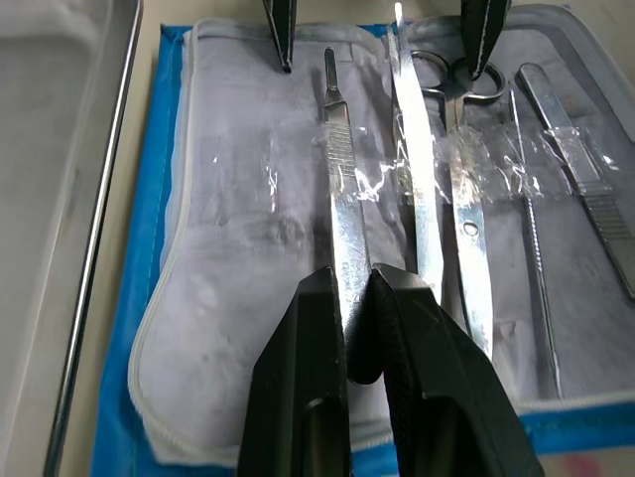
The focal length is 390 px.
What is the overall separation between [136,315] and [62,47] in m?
0.152

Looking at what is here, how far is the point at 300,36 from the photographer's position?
166 mm

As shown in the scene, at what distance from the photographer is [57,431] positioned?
0.341ft

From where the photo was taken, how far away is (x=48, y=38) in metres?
0.186

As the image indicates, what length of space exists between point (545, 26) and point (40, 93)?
22.6 centimetres

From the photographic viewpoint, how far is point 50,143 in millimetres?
157

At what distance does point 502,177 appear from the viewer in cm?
13.5

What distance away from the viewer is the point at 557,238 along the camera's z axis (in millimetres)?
125

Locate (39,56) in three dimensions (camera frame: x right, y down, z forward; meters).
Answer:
(-0.132, -0.086, 0.183)

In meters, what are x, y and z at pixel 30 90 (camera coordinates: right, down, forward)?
(-0.129, -0.066, 0.173)

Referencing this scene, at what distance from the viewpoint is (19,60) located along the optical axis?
183 mm

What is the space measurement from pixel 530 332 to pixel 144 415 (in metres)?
0.106

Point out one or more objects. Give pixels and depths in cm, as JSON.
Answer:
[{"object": "instruments", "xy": [423, 192], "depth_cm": 13.0}]

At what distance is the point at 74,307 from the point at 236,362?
5.8 centimetres

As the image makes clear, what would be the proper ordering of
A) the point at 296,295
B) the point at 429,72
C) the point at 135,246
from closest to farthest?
the point at 296,295
the point at 135,246
the point at 429,72

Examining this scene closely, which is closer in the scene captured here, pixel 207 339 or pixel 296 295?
pixel 296 295

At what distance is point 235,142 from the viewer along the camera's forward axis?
0.138 meters

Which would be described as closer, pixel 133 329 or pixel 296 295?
pixel 296 295
